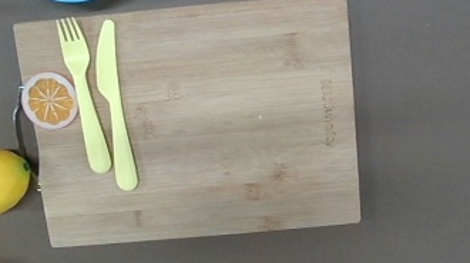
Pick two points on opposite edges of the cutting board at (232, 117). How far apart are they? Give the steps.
True size ≈ 32.5 cm
Edge pixels: (36, 133), (354, 108)
Size in the image = sqrt((354 - 36)^2 + (133 - 108)^2) = 319 px
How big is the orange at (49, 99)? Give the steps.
True size ≈ 5.7 cm
Edge pixels: (49, 73), (49, 128)
Size in the image = 128 - 73 = 55 px
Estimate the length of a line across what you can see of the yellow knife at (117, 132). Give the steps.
True size ≈ 16.8 cm
Edge pixels: (101, 27), (126, 190)
Size in the image = sqrt((126 - 101)^2 + (190 - 27)^2) = 165 px
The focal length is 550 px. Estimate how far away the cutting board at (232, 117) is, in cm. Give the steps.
Depth = focal length * true size / size in the image = 550 * 32.5 / 319 = 56.0 cm
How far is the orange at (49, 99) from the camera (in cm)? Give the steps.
Depth = focal length * true size / size in the image = 550 * 5.7 / 55 = 57.0 cm
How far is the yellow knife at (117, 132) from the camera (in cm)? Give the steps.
Depth = focal length * true size / size in the image = 550 * 16.8 / 165 = 56.0 cm
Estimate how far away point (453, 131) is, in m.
0.574
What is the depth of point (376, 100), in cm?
56.8
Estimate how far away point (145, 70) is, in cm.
55.2
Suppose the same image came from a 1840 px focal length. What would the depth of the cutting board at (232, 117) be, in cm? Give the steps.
Depth = focal length * true size / size in the image = 1840 * 32.5 / 319 = 187.5 cm
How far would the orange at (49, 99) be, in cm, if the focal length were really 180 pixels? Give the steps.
Depth = focal length * true size / size in the image = 180 * 5.7 / 55 = 18.7 cm
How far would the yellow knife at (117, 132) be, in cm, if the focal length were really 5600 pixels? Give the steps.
Depth = focal length * true size / size in the image = 5600 * 16.8 / 165 = 570.2 cm
